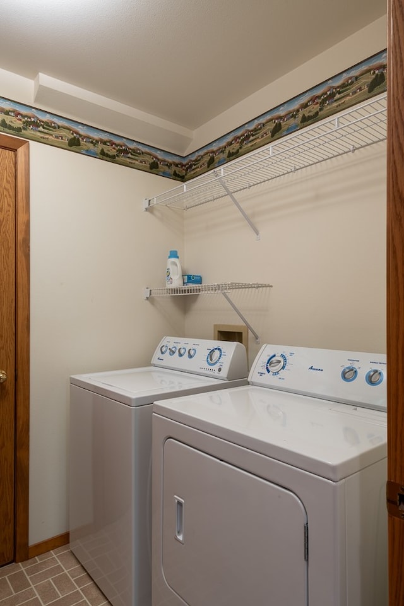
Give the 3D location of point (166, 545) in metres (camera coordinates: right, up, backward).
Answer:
(-0.13, -0.87, -1.33)

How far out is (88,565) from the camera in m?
1.85

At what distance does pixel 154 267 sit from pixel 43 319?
82cm

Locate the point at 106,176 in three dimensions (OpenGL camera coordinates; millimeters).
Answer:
(-603, 798, -2346)

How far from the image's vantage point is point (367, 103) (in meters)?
1.36

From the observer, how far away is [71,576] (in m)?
1.85

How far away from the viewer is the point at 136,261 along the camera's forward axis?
97.6 inches

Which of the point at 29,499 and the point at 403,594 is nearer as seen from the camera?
the point at 403,594

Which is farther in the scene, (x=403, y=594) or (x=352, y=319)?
(x=352, y=319)

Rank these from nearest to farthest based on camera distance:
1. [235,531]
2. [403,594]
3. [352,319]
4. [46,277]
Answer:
1. [403,594]
2. [235,531]
3. [352,319]
4. [46,277]

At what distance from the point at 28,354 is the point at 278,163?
1688 millimetres

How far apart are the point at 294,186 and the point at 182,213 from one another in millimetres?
1018

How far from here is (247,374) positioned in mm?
1994

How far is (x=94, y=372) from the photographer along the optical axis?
225 cm

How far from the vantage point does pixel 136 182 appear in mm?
2484

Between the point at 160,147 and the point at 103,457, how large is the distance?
2.02m

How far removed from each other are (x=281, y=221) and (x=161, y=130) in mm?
1111

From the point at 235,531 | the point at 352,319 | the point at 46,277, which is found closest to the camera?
the point at 235,531

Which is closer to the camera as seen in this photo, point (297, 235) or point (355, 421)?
point (355, 421)

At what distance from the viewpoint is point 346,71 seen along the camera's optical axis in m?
1.74

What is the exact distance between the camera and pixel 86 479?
6.12 ft

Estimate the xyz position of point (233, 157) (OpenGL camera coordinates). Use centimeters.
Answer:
(20, 91, -234)

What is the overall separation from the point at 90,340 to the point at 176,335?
66 centimetres
